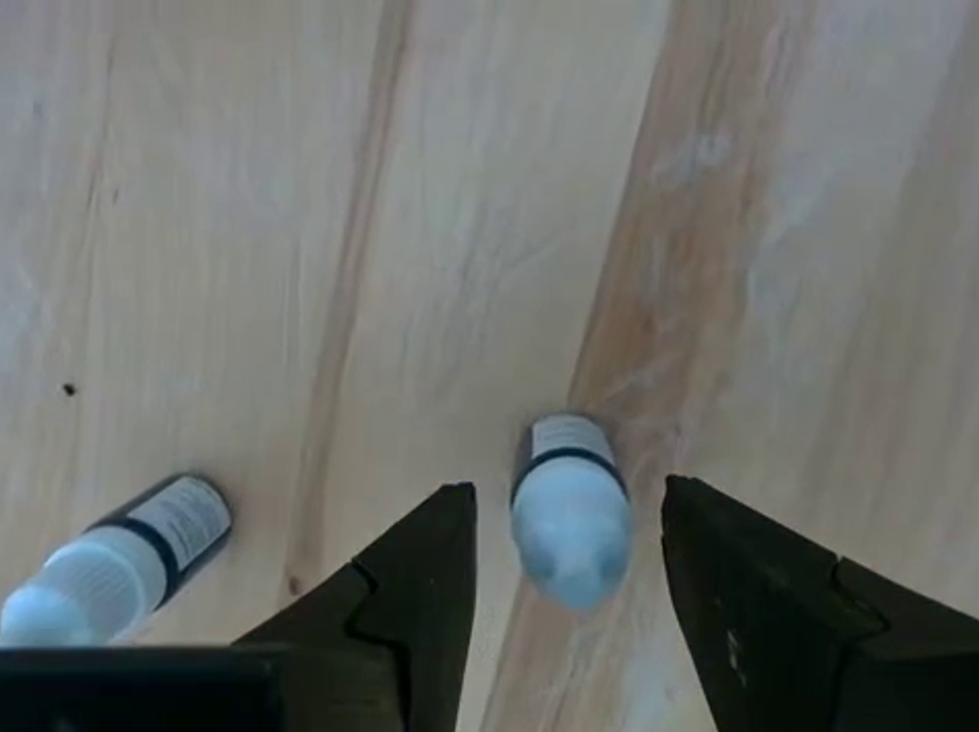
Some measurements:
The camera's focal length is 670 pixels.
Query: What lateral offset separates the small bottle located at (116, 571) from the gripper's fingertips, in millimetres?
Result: 70 millimetres to the left.
